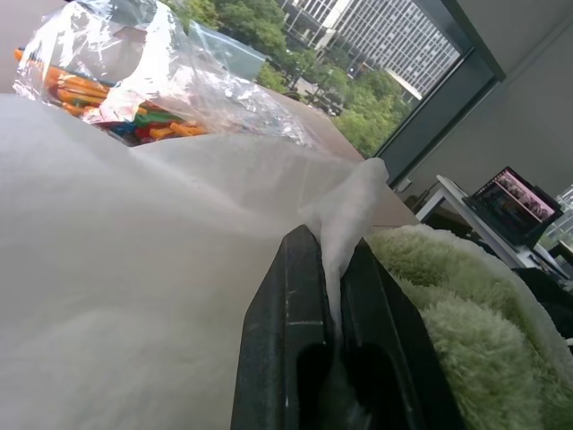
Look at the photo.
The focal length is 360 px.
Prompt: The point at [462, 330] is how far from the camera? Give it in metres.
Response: That's 0.071 metres.

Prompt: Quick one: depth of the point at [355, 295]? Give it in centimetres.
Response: Close to 6.5 centimetres.

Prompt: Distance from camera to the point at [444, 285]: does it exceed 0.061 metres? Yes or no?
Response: yes

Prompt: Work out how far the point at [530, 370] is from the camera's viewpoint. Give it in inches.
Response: It's 2.7 inches away.

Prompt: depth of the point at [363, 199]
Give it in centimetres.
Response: The depth is 8.8 centimetres.

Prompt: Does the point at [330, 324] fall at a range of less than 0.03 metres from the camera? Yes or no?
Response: no

